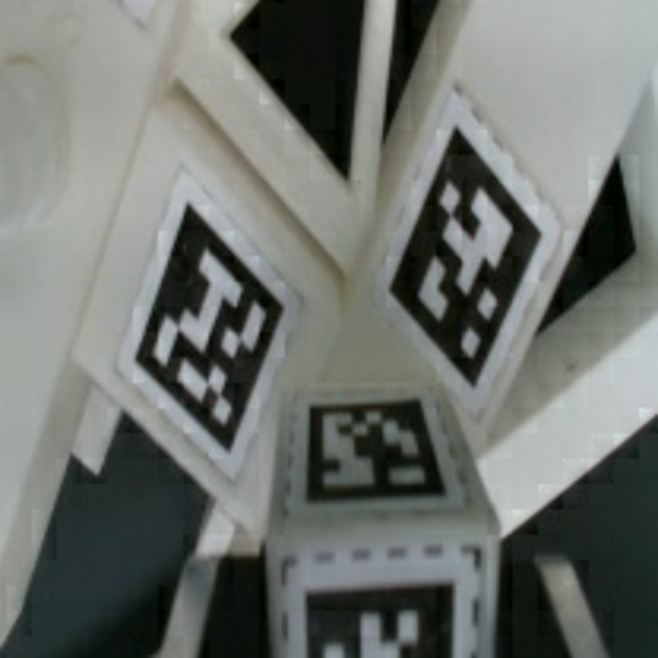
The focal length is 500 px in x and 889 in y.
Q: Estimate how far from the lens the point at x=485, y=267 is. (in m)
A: About 0.091 m.
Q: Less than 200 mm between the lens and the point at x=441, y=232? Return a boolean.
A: true
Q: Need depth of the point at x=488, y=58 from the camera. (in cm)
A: Approximately 8.5 cm.
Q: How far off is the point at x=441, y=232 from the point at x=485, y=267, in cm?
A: roughly 0.9 cm
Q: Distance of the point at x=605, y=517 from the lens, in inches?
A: The point at x=605, y=517 sits about 8.2 in away.
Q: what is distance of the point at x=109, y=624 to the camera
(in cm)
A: Depth: 21.5 cm.
